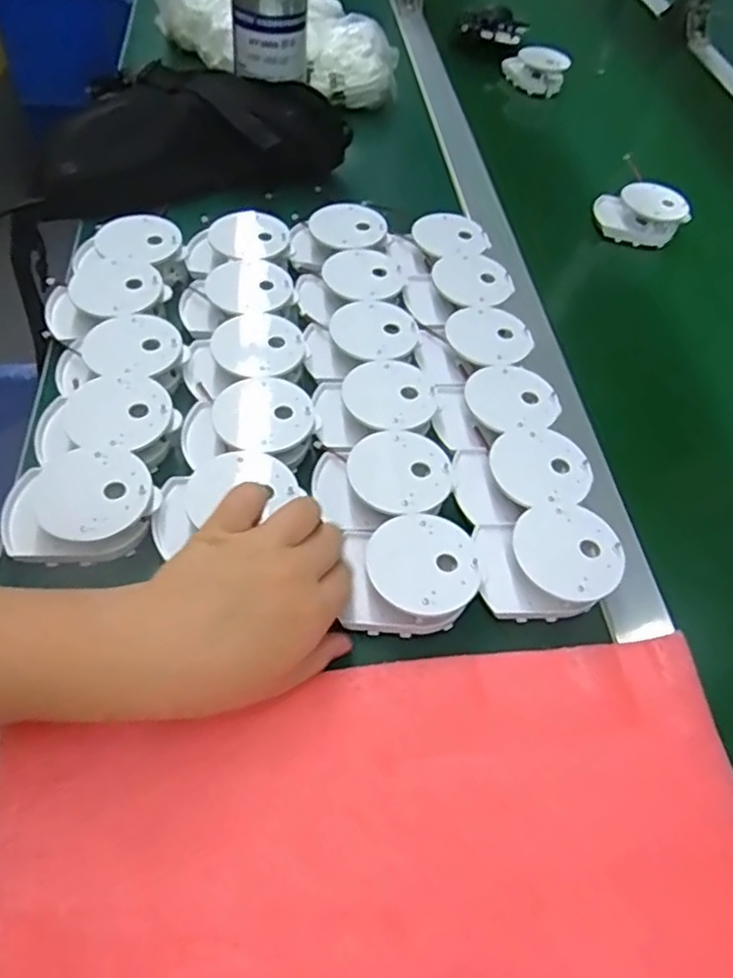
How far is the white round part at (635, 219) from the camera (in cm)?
67.2
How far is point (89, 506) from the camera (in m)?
0.38
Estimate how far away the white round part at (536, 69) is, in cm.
86.1
